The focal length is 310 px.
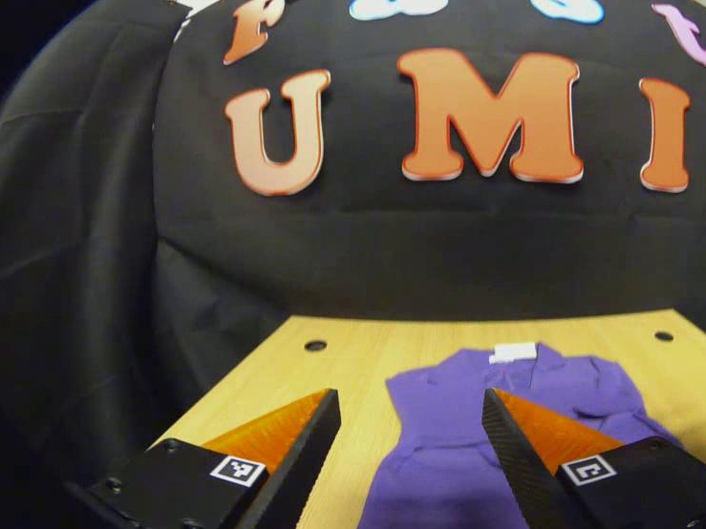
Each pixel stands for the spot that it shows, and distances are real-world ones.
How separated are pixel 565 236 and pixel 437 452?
0.569 metres

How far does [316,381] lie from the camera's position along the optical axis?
589 millimetres

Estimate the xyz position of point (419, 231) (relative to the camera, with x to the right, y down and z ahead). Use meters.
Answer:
(0.148, -0.084, 0.669)

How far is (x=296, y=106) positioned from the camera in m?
0.637

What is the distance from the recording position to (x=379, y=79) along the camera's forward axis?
1.826 feet

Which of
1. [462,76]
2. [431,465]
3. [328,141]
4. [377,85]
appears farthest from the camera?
[328,141]

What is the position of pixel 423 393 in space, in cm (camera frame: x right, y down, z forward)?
(12.1, 27.1, 50.5)

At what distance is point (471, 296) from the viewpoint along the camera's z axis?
2.325ft

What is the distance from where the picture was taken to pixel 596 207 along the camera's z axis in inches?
19.59

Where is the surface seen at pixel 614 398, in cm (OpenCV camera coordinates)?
(43.2, 27.0, 33.0)

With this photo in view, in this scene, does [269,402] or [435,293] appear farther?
[435,293]

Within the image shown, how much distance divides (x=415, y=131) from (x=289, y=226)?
0.404m

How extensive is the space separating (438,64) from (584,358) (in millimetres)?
785

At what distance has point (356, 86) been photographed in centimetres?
57.8

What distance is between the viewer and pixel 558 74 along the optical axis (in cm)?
40.9

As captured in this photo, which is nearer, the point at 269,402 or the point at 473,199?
the point at 269,402

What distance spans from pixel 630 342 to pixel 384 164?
2.476 ft

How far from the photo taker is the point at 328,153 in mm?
660

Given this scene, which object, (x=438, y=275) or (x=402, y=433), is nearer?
(x=402, y=433)

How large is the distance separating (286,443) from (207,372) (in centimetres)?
102.4

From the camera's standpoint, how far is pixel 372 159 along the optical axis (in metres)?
0.635

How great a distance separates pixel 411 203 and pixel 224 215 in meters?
0.535

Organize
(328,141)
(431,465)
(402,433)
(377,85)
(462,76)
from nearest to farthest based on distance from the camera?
(431,465), (402,433), (462,76), (377,85), (328,141)
